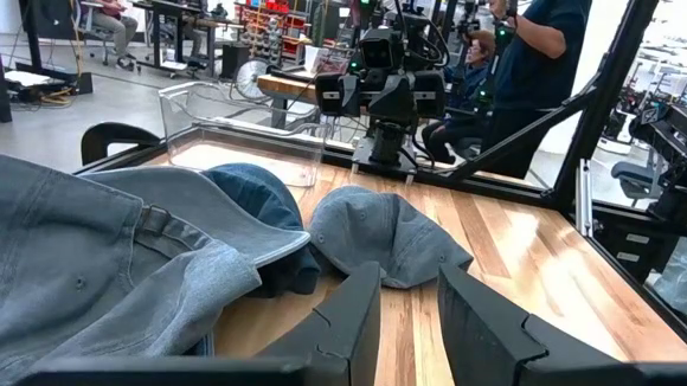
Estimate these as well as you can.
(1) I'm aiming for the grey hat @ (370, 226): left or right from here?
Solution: In the photo, the grey hat @ (370, 226) is found to the left of the gripper.
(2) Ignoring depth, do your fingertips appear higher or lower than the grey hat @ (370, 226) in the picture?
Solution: In the picture, the fingertips appear lower than the grey hat @ (370, 226).
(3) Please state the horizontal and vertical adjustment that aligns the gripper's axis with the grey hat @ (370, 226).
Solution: In the gripper's own frame, pointing the fingers straight at the grey hat @ (370, 226) calls for a shift of 2.4 centimetres to the left and 9.9 centimetres down.
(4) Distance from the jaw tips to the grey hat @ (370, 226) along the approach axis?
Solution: Ignoring sideways offset, the grey hat @ (370, 226) is ahead of the fingertips along the tool axis by 29.8 centimetres.
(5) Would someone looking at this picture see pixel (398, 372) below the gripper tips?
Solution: Yes.
